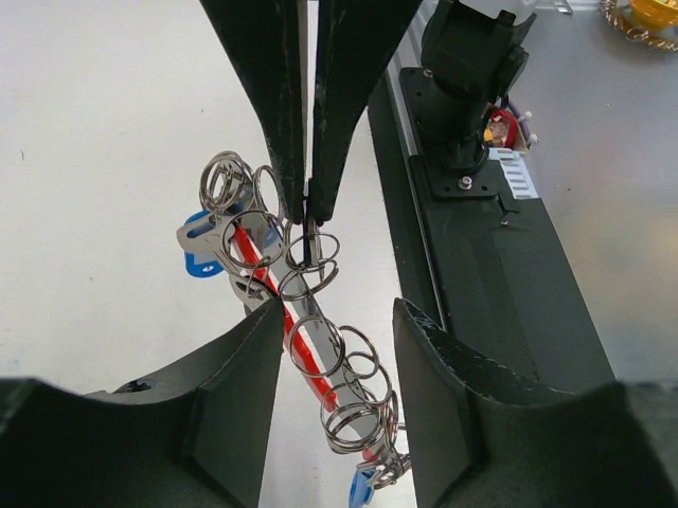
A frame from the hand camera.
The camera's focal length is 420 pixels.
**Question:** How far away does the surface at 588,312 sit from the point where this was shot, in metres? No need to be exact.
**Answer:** 0.37 m from the camera.

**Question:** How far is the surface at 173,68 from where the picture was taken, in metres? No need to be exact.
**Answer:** The surface at 173,68 sits about 0.47 m away.

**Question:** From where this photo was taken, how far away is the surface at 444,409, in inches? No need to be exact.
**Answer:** It's 3 in away.

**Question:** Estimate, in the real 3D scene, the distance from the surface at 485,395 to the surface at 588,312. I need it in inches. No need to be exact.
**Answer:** roughly 14 in

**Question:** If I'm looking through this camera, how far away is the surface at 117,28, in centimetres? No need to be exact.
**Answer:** I'd estimate 50 cm.

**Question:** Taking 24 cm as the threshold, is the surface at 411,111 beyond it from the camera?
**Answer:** yes

